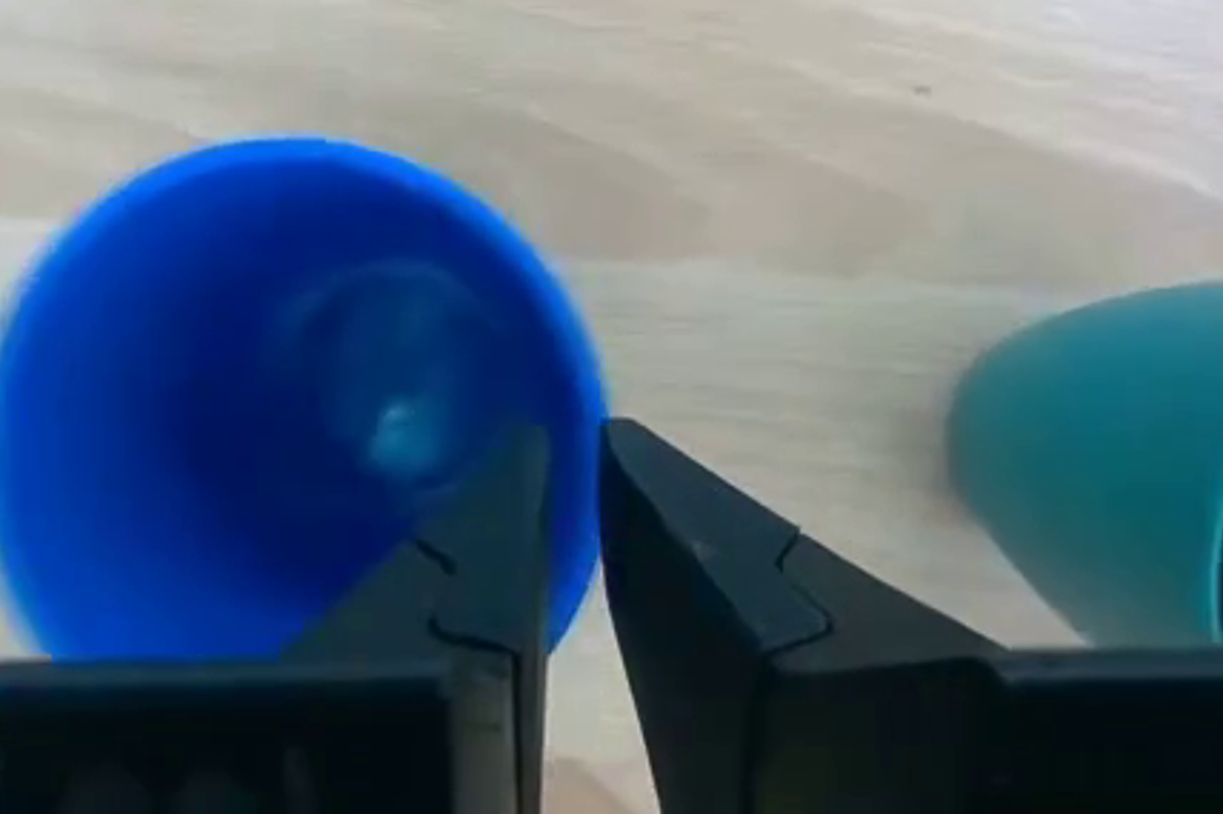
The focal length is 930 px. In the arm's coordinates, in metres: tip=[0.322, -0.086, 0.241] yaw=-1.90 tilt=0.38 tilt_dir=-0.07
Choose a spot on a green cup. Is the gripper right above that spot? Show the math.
Green cup: at (1184, 426)
Spot straight below the gripper: (593, 385)
Error right in the picture ≈ 0.075 m
Error up in the picture ≈ 0.002 m
Picture right, in the arm's axes = (cos(yaw), sin(yaw)) = (cos(-1.90), sin(-1.90)) = (-0.323, -0.946)
Picture up, in the arm's axes = (-sin(yaw), cos(yaw)) = (0.946, -0.323)
Move = error right × picture right + error up × picture up = 0.075 × (-0.323, -0.946) + 0.002 × (0.946, -0.323) = (-0.022, -0.072) m
Goal = tip + move = (0.322, -0.086) + (-0.022, -0.072) = (0.300, -0.158) m
Distance to move = √((-0.022)² + (-0.072)²) = 0.075 m
Lined up (within 0.02 m)? 0.075 ≥ 0.02, so no
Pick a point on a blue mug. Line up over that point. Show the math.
Blue mug: at (332, 381)
Spot straight below the gripper: (593, 385)
Error right in the picture ≈ -0.049 m
Error up in the picture ≈ 0.003 m
Picture right, in the arm's axes = (cos(yaw), sin(yaw)) = (cos(-1.90), sin(-1.90)) = (-0.323, -0.946)
Picture up, in the arm's axes = (-sin(yaw), cos(yaw)) = (0.946, -0.323)
Move = error right × picture right + error up × picture up = -0.049 × (-0.323, -0.946) + 0.003 × (0.946, -0.323) = (0.019, 0.045) m
Goal = tip + move = (0.322, -0.086) + (0.019, 0.045) = (0.341, -0.041) m
Distance to move = √(0.019² + 0.045²) = 0.049 m
Already lined up (within 0.02 m)? 0.049 ≥ 0.02, so no
